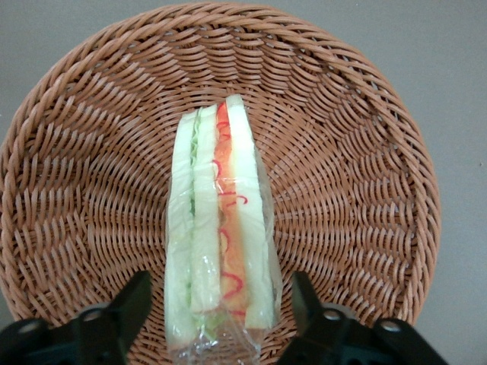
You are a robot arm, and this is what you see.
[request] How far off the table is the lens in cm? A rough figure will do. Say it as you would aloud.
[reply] Twenty-four centimetres.
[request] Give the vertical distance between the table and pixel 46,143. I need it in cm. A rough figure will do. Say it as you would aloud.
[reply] Four centimetres.
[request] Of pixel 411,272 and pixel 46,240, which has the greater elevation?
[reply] Pixel 411,272.
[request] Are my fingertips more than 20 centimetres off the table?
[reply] No.
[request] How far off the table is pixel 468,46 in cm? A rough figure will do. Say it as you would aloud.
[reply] Zero centimetres.
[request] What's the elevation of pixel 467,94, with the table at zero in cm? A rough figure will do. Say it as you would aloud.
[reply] Zero centimetres.
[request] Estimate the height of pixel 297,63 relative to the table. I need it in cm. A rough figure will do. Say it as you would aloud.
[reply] Four centimetres.
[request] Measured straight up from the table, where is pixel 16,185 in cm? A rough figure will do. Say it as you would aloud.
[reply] Five centimetres.
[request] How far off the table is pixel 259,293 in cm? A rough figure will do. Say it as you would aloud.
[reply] Thirteen centimetres.
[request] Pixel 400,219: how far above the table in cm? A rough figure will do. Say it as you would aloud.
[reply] Five centimetres.
